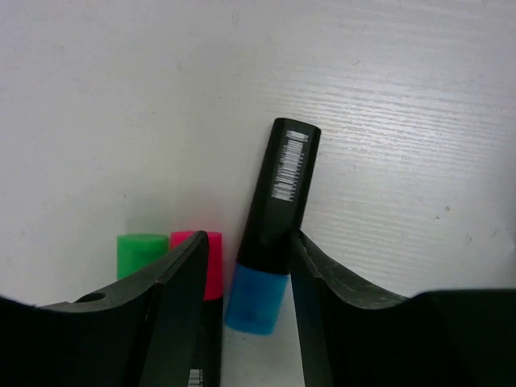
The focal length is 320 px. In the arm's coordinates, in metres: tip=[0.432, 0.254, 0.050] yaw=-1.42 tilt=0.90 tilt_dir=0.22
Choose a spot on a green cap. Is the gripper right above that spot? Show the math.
Green cap: at (139, 250)
Going straight down, the gripper lands at: (249, 235)
Offset right in the picture ≈ -0.053 m
Offset up in the picture ≈ -0.007 m
Picture right, in the arm's axes = (cos(yaw), sin(yaw)) = (cos(-1.42), sin(-1.42)) = (0.150, -0.989)
Picture up, in the arm's axes = (-sin(yaw), cos(yaw)) = (0.989, 0.150)
Move = offset right · picture right + offset up · picture up = -0.053 · (0.150, -0.989) + (-0.007) · (0.989, 0.150) = (-0.015, 0.051) m
New position = tip + move = (0.432, 0.254) + (-0.015, 0.051) = (0.417, 0.305) m
Distance to move = √((-0.015)² + 0.051²) = 0.053 m
Lined up (within 0.02 m)? 0.053 ≥ 0.02, so no
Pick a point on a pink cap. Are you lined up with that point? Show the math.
Pink cap: at (214, 290)
Going straight down, the gripper lands at: (249, 235)
Offset right in the picture ≈ -0.018 m
Offset up in the picture ≈ -0.027 m
Picture right, in the arm's axes = (cos(yaw), sin(yaw)) = (cos(-1.42), sin(-1.42)) = (0.150, -0.989)
Picture up, in the arm's axes = (-sin(yaw), cos(yaw)) = (0.989, 0.150)
Move = offset right · picture right + offset up · picture up = -0.018 · (0.150, -0.989) + (-0.027) · (0.989, 0.150) = (-0.029, 0.014) m
New position = tip + move = (0.432, 0.254) + (-0.029, 0.014) = (0.403, 0.268) m
Distance to move = √((-0.029)² + 0.014²) = 0.032 m
Lined up (within 0.02 m)? 0.032 ≥ 0.02, so no
